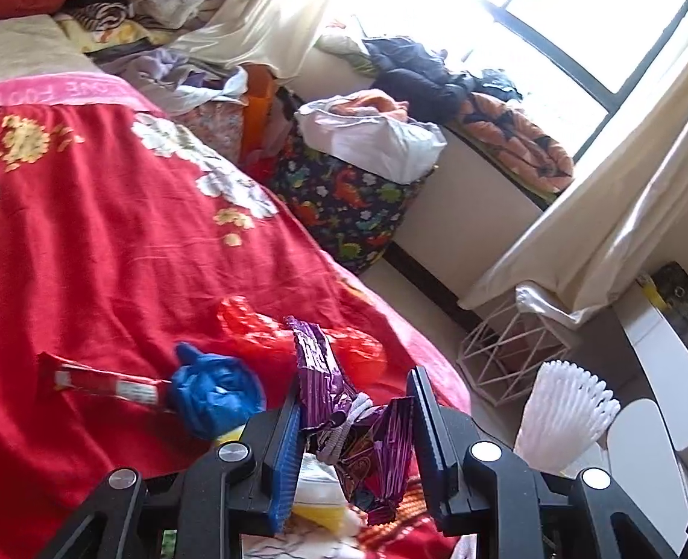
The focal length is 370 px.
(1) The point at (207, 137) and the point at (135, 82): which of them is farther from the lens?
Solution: point at (207, 137)
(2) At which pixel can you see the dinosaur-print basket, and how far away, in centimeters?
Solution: (350, 207), 119.9 centimeters
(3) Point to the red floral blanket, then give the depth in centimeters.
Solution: (54, 249), 22.9 centimeters
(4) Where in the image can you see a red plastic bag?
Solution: (259, 328)
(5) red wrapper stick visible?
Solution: yes
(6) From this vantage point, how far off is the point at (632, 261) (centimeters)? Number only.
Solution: 105.2
